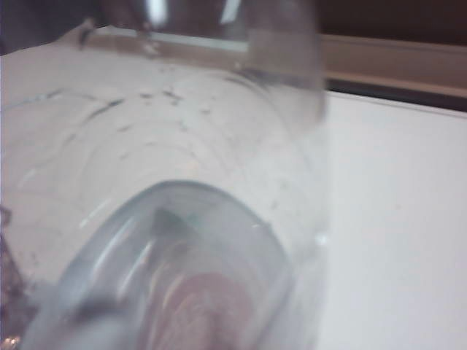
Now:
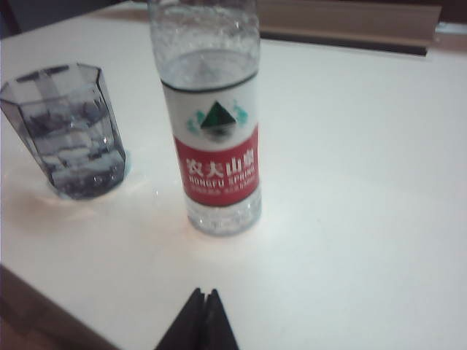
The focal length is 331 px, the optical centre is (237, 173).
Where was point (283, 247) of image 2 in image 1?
out of view
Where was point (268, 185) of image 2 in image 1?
out of view
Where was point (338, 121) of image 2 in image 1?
[407, 246]
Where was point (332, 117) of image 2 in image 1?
[395, 237]
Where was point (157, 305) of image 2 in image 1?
out of view
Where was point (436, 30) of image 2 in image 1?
out of view
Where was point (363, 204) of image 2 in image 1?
out of view
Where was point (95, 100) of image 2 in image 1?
out of view
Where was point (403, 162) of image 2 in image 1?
out of view
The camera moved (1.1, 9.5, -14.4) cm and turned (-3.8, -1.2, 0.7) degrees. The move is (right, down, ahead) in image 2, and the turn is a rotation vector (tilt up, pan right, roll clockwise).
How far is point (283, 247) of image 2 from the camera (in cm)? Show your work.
Same point in image 1: out of view, so can't triangulate
Estimated depth ≈ 24.5 cm
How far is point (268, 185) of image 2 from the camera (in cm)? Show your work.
Same point in image 1: out of view, so can't triangulate
Estimated depth ≈ 30.2 cm
